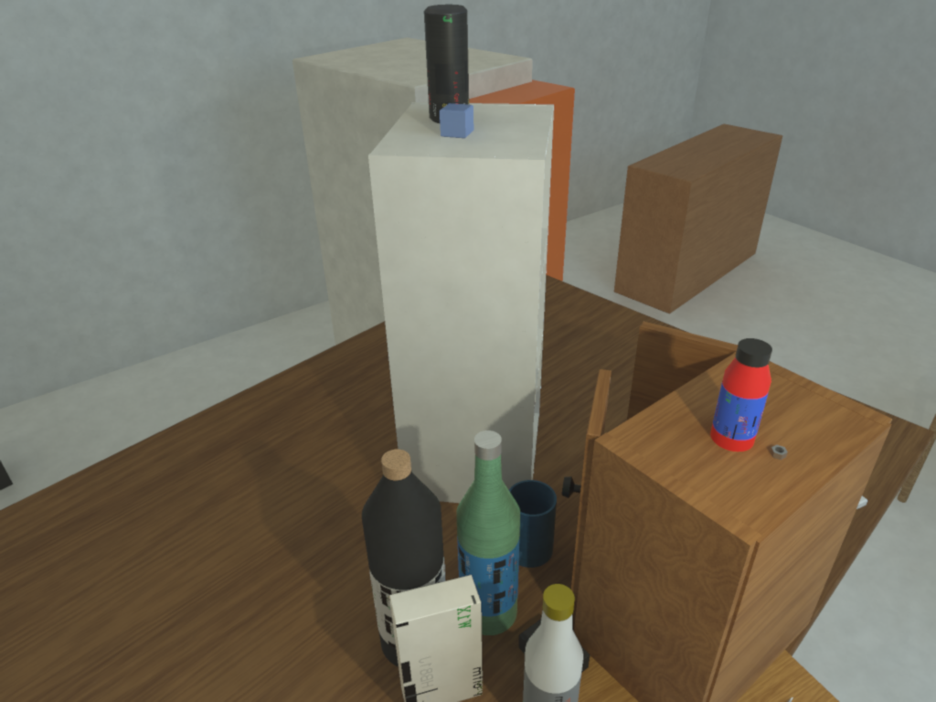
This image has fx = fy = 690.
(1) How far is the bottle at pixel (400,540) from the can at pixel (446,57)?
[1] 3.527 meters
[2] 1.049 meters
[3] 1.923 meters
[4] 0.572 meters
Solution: 4
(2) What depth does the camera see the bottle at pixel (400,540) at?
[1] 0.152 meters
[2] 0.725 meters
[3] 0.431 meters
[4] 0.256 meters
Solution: 2
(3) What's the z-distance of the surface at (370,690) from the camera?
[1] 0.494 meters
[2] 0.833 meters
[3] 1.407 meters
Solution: 2
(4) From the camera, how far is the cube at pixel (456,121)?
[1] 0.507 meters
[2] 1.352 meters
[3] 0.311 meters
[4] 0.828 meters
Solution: 4
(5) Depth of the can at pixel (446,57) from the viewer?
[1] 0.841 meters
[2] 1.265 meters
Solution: 1
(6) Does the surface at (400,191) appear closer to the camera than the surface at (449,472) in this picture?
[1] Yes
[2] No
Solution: 1
